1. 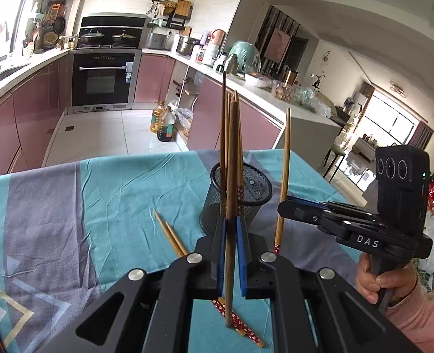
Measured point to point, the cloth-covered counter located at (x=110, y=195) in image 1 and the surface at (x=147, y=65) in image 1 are 83 in apart.
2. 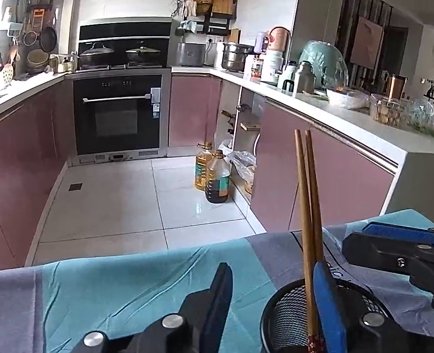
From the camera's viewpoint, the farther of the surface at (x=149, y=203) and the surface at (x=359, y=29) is the surface at (x=359, y=29).
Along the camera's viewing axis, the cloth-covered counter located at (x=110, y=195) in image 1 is 11 in out.
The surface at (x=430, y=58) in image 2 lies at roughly 119 in from the camera.
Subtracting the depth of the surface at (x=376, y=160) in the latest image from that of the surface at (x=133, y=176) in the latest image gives 56 in.
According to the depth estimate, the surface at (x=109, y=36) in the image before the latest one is 59 in from the camera.
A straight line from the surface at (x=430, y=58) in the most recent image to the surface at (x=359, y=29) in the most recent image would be 61 in long.
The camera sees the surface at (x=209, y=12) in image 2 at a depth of 90 in.
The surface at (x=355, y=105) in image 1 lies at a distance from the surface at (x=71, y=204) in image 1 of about 265 in.
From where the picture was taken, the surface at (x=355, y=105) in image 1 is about 179 in away.
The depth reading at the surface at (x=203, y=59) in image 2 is 86 in.
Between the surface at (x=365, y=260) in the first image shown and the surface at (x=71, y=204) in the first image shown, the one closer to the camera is the surface at (x=365, y=260) in the first image shown.
